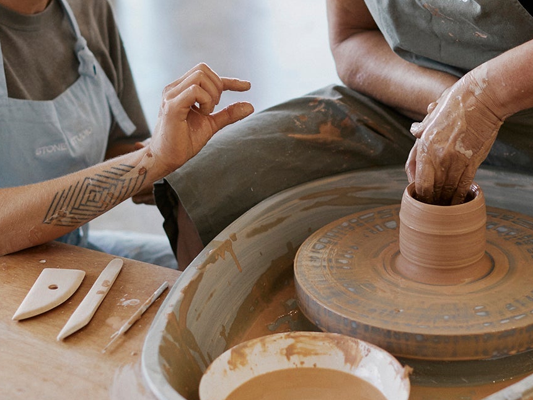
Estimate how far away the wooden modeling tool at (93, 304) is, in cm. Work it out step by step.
Opposite edges: (119, 258), (61, 340)
Physical size across the line of sight: about 11.9 cm
Size in the image = sqrt((119 - 61)^2 + (340 - 258)^2) = 100 px
Focal length: about 1060 px
Distance from the camera = focal length * physical size / size in the image = 1060 * 11.9 / 100 = 126.1 cm
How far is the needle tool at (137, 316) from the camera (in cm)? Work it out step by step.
Opposite edges: (168, 282), (103, 350)
Physical size across the line of sight: about 11.0 cm
Size in the image = sqrt((168 - 103)^2 + (350 - 282)^2) = 94 px
Distance from the camera = focal length * physical size / size in the image = 1060 * 11.0 / 94 = 124.0 cm
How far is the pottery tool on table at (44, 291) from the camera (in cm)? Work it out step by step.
Opposite edges: (13, 319), (85, 272)
Physical size across the line of sight: about 10.2 cm
Size in the image = sqrt((85 - 13)^2 + (319 - 272)^2) = 86 px
Distance from the camera = focal length * physical size / size in the image = 1060 * 10.2 / 86 = 125.7 cm
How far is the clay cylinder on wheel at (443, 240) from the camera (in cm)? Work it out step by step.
Opposite edges: (473, 184), (473, 280)
Physical size across the line of sight: about 12.4 cm
Size in the image = 280 - 184 = 96 px
Distance from the camera = focal length * physical size / size in the image = 1060 * 12.4 / 96 = 136.9 cm
